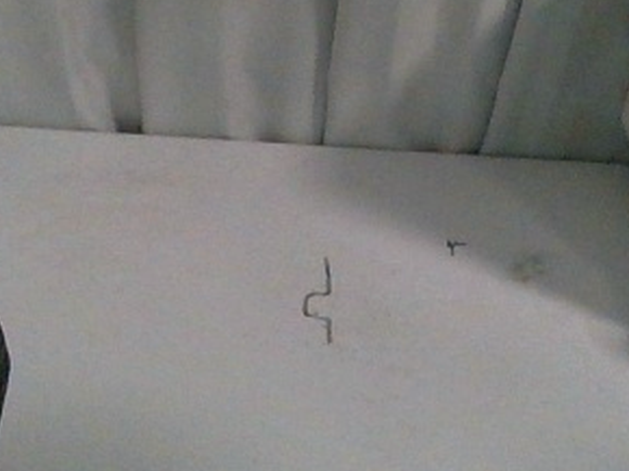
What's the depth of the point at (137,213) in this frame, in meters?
Around 0.55 meters.
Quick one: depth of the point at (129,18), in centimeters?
The point at (129,18) sits about 56 centimeters away.
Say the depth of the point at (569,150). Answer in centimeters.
Close to 62 centimeters.
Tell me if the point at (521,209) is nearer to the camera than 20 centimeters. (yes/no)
No.
